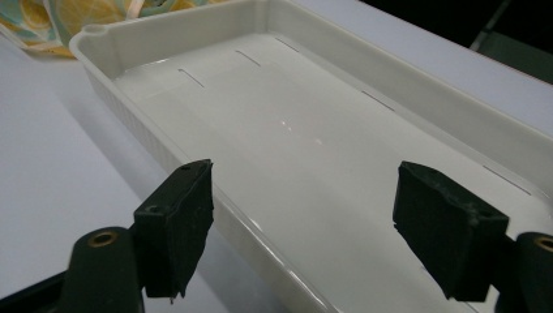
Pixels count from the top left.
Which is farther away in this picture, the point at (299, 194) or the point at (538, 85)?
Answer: the point at (538, 85)
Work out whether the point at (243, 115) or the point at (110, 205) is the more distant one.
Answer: the point at (243, 115)
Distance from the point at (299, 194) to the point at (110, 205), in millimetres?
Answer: 108 mm
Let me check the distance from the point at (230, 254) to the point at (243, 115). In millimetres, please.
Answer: 108 mm
